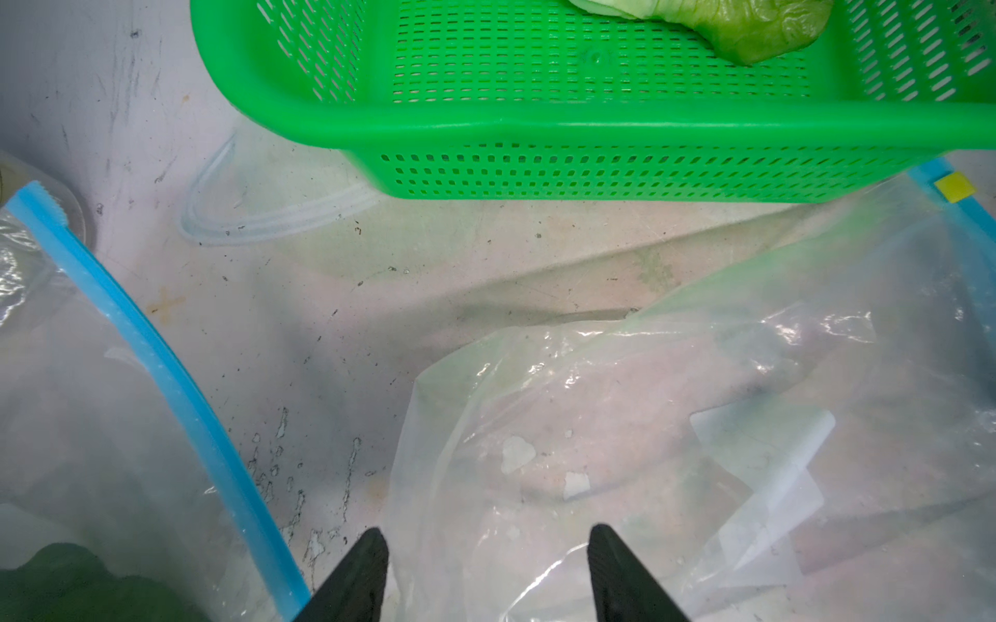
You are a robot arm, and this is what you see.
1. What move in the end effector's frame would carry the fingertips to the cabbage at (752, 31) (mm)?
right by 150 mm, up by 141 mm, forward by 186 mm
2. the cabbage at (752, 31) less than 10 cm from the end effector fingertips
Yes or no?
no
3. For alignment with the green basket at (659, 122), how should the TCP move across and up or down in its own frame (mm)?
right by 59 mm, up by 94 mm
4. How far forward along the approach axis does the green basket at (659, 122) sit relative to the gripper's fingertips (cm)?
approximately 7.4 cm
